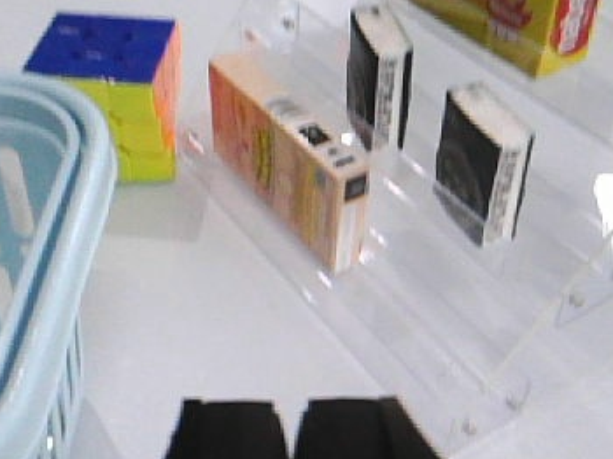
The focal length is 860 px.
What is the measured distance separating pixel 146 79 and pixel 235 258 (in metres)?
0.129

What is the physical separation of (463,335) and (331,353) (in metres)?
0.082

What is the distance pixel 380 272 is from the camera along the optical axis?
0.559 meters

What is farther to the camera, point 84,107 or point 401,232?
point 401,232

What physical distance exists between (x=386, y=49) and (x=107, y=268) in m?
0.224

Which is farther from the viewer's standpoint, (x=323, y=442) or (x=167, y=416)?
(x=167, y=416)

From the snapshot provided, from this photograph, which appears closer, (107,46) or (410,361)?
(410,361)

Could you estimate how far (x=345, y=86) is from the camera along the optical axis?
1.847ft

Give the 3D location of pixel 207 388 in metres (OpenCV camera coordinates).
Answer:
(-0.056, 0.090, 0.488)

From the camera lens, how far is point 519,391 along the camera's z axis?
48.1 centimetres

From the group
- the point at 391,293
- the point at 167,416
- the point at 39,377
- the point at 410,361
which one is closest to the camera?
the point at 39,377

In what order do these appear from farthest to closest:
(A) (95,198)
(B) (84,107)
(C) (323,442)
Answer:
(B) (84,107) → (A) (95,198) → (C) (323,442)

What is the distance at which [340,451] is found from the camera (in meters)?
0.102

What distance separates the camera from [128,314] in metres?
0.525

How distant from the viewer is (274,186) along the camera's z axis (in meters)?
0.569

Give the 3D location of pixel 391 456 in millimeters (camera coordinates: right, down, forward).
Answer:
(10, 26, 100)

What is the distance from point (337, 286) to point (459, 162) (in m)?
0.132

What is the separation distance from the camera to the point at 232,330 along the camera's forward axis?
20.43 inches

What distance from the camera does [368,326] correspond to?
0.525 meters

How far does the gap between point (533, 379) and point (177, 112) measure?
32.3 cm

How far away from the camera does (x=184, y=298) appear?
0.536 meters

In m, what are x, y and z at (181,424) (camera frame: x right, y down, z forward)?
(-0.016, 0.024, 0.107)

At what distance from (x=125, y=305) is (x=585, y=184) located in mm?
343
